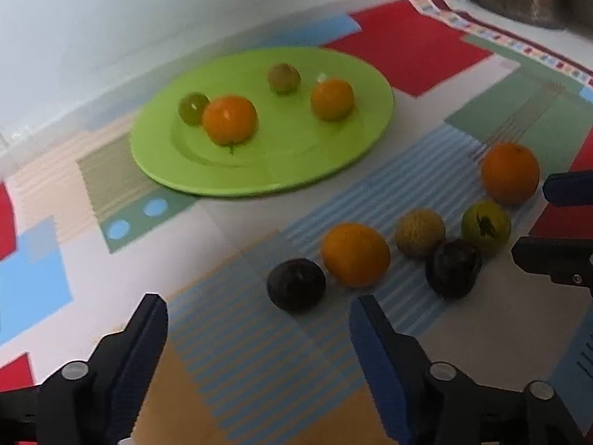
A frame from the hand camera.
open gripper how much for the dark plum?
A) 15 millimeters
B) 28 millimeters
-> B
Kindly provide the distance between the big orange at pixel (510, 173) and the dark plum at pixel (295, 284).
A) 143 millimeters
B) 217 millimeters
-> A
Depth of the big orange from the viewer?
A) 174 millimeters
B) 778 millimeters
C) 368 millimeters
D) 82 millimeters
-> A
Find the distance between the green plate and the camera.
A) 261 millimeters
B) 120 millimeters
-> A
